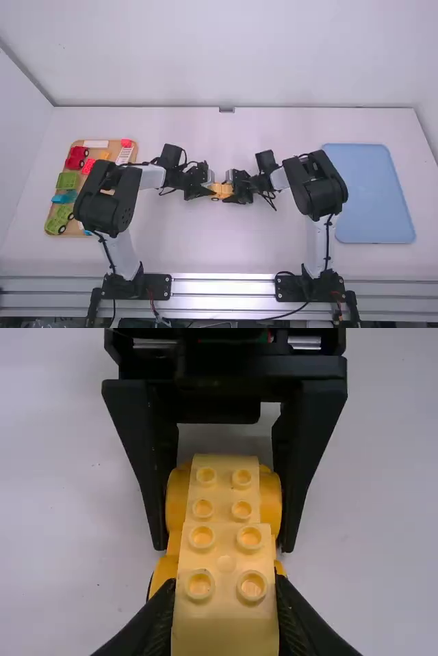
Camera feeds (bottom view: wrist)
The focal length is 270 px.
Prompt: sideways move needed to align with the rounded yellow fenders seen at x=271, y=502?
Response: Taken left-right from the claw, the rounded yellow fenders seen at x=271, y=502 is located 2.1 cm right.

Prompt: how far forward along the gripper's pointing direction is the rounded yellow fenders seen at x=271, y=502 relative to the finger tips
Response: To be level with the rounded yellow fenders seen at x=271, y=502, the gripper must still advance 4.0 cm.

